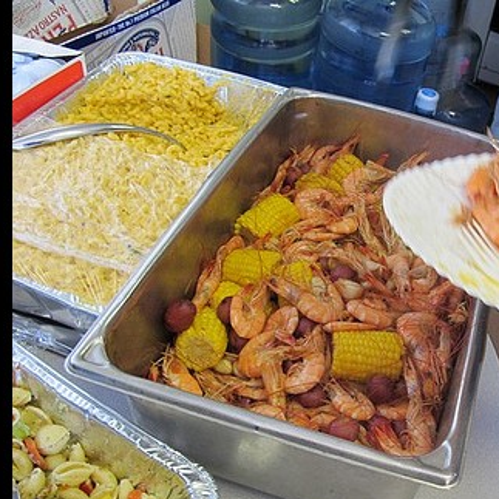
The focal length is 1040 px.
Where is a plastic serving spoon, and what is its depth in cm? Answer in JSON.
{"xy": [81, 133], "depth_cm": 119.9}
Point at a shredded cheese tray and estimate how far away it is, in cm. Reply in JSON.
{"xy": [118, 173], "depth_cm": 115.7}
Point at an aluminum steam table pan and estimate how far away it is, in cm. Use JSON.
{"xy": [243, 428], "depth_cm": 90.5}
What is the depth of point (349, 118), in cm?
133.8
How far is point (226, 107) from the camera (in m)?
1.394
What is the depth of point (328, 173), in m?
1.317
